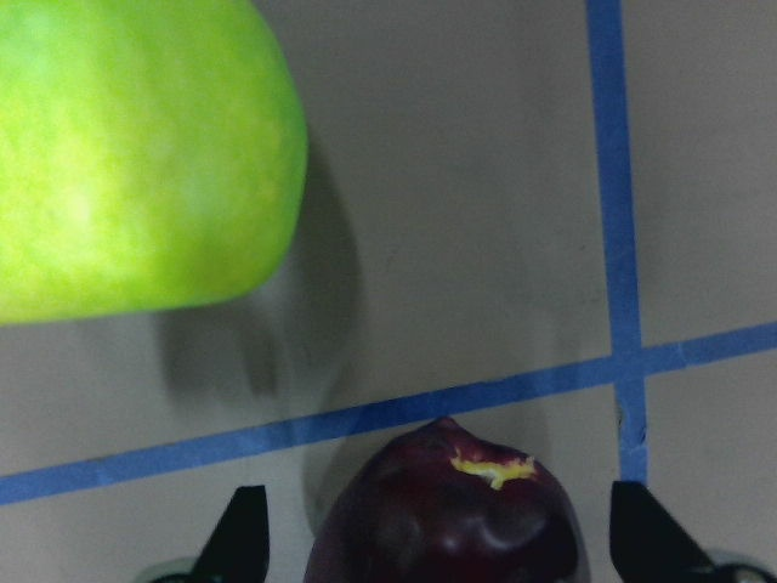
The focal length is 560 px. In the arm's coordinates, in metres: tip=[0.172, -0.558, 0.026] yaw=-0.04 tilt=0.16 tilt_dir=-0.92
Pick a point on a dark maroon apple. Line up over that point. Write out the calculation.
Dark maroon apple: pixel (452, 507)
Where the gripper would land: (435, 495)
Gap right in the image ≈ 0.002 m
Gap up in the image ≈ 0.008 m (as if seen from straight overhead; perspective puts the point's pixel below the landing spot)
Image right, in the arm's axes = (cos(yaw), sin(yaw)) = (cos(-0.04), sin(-0.04)) = (0.999, -0.040)
Image up, in the arm's axes = (-sin(yaw), cos(yaw)) = (0.040, 0.999)
Move = gap right × image right + gap up × image up = 0.002 × (0.999, -0.040) + 0.008 × (0.040, 0.999) = (0.002, 0.008) m
New position = tip + move = (0.172, -0.558) + (0.002, 0.008) = (0.174, -0.550) m
Distance to move = √(0.002² + 0.008²) = 0.008 m
Lined up before moving (within 0.02 m)? 0.008 < 0.02, so yes
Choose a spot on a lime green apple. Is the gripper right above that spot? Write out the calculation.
Lime green apple: pixel (154, 139)
Where the gripper would land: (435, 495)
Gap right in the image ≈ -0.052 m
Gap up in the image ≈ 0.097 m
Image right, in the arm's axes = (cos(yaw), sin(yaw)) = (cos(-0.04), sin(-0.04)) = (0.999, -0.040)
Image up, in the arm's axes = (-sin(yaw), cos(yaw)) = (0.040, 0.999)
Move = gap right × image right + gap up × image up = -0.052 × (0.999, -0.040) + 0.097 × (0.040, 0.999) = (-0.048, 0.099) m
New position = tip + move = (0.172, -0.558) + (-0.048, 0.099) = (0.124, -0.459) m
Distance to move = √((-0.048)² + 0.099²) = 0.110 m
Lined up (within 0.02 m)? 0.110 ≥ 0.02, so no
